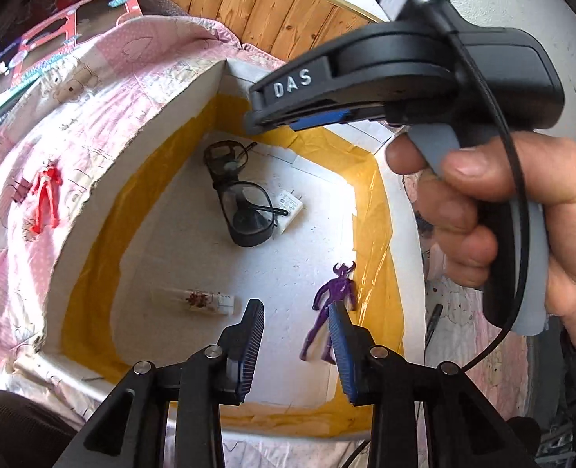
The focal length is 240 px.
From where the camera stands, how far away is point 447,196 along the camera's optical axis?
0.281ft

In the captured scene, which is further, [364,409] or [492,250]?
[364,409]

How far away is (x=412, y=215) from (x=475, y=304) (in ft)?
1.183

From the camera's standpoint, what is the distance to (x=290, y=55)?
50.7cm

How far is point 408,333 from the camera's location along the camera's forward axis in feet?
0.498

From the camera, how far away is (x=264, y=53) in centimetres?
50.4

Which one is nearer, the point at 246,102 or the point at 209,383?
the point at 209,383

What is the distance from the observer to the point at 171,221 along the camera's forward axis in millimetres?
234

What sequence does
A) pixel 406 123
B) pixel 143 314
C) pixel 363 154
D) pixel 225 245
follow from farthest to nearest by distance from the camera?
pixel 363 154
pixel 225 245
pixel 143 314
pixel 406 123

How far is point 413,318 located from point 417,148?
12.2cm

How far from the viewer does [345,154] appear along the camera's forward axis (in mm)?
302

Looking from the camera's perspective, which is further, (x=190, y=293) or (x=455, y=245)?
(x=190, y=293)

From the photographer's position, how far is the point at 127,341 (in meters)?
0.163

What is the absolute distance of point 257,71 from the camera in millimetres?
222

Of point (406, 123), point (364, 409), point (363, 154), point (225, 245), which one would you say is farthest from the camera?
point (363, 154)

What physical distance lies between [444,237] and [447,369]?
62 millimetres

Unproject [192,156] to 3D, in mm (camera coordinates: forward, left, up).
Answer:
(268, 118, 96)

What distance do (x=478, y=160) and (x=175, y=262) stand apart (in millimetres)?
241

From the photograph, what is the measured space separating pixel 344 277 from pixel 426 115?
20.7cm

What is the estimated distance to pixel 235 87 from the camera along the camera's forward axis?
241mm

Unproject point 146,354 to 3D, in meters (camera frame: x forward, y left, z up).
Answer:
(0.167, 0.127, -0.105)

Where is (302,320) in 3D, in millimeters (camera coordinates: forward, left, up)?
(238, -15, -90)

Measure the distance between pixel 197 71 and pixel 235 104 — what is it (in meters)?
0.235
